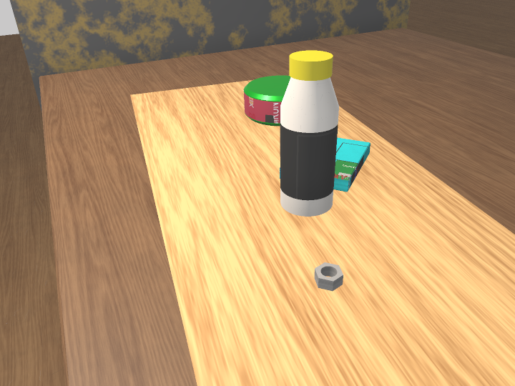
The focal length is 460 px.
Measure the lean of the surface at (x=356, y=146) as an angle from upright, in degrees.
90°.
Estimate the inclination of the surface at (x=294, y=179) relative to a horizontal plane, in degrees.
90°.
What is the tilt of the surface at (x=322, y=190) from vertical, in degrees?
0°.
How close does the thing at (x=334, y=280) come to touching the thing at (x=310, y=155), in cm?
6.6 centimeters.
